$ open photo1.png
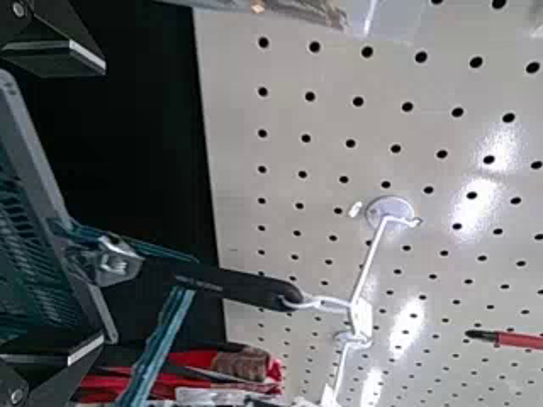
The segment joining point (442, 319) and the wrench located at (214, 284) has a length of 9 in.
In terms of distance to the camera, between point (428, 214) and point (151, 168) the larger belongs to point (151, 168).
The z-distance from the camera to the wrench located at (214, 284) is 8 in.
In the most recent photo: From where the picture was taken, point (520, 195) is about 9 in away.
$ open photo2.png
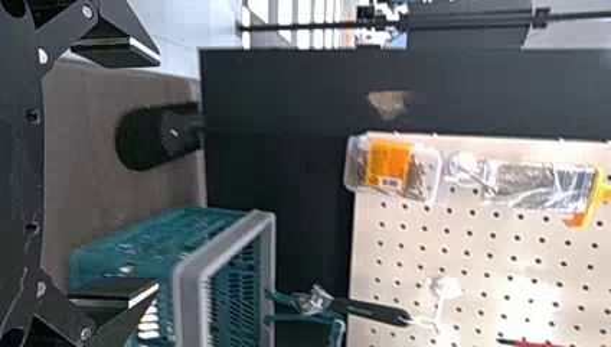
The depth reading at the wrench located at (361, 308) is 15 in.
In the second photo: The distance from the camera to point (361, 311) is 15 in.
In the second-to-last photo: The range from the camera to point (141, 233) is 14 in.
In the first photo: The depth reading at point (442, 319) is 13 in.
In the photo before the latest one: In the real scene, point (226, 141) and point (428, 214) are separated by 6 in, point to point.
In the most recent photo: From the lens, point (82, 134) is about 13 in away.
